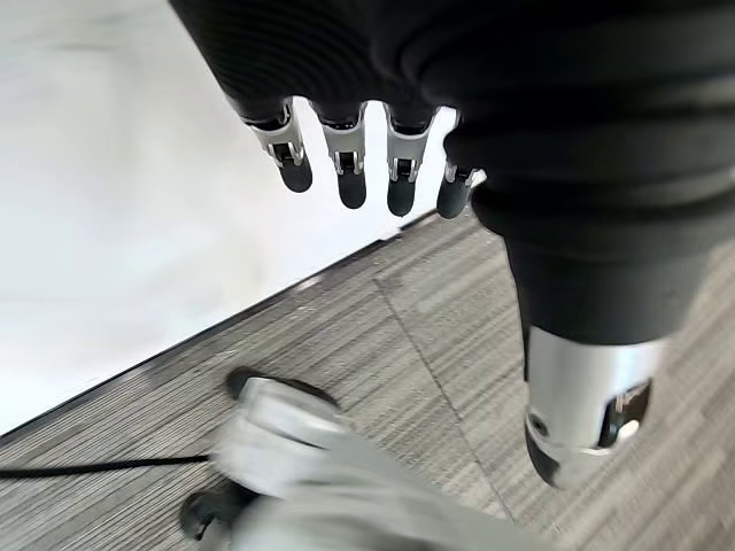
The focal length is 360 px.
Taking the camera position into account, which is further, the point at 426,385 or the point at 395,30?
the point at 426,385

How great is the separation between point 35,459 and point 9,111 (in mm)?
509

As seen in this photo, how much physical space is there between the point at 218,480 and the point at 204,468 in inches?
1.07

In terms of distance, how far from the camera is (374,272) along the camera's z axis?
0.650m

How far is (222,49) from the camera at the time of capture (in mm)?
73

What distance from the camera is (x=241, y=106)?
9.5 cm

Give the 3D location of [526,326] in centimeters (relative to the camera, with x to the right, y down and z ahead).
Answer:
(3.3, 0.7, 7.9)

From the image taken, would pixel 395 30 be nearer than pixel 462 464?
Yes

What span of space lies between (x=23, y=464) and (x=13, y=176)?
0.484 meters

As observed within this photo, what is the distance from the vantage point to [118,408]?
1.731ft

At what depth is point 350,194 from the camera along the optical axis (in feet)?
0.566

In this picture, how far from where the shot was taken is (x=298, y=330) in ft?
1.972

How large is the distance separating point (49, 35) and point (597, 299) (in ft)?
1.024

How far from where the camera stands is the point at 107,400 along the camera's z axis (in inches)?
20.68

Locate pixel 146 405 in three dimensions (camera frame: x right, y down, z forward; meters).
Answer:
(-0.340, 0.165, 0.536)

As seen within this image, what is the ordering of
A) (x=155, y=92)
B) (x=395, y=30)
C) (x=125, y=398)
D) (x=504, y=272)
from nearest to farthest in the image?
(x=395, y=30)
(x=155, y=92)
(x=125, y=398)
(x=504, y=272)

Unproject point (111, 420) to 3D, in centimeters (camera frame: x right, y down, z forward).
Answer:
(-38.3, 18.3, 52.4)

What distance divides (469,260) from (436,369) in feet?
0.734

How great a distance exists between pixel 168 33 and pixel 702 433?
1.143m

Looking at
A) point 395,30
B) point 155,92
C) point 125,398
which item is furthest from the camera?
point 125,398

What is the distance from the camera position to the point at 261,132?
0.402 ft

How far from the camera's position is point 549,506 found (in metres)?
0.663

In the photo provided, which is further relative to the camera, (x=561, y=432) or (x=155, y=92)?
(x=155, y=92)
